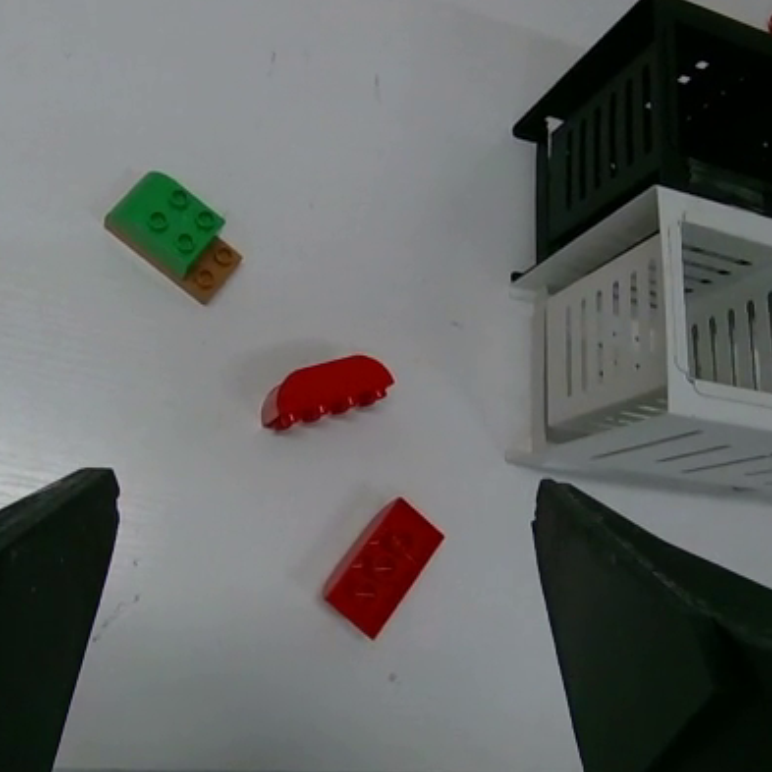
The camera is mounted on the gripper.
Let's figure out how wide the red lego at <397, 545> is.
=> 3.5 centimetres
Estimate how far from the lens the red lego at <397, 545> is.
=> 37.8 centimetres
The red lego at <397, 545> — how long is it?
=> 6.1 centimetres
